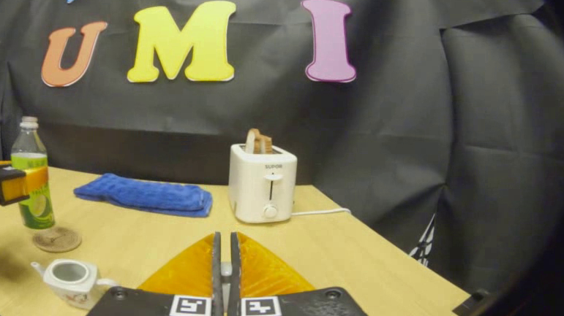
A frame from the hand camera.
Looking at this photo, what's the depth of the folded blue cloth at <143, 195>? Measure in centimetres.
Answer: 51.0 cm
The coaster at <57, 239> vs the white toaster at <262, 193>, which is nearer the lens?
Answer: The coaster
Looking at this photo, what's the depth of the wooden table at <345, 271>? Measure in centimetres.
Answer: 31.6 cm
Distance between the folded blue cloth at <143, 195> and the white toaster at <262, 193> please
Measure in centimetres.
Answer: 30.4 cm
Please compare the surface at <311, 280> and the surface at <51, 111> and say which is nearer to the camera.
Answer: The surface at <311, 280>
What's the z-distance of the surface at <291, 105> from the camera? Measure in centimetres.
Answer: 65.3 cm
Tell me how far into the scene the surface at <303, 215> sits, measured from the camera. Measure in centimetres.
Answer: 53.5 cm
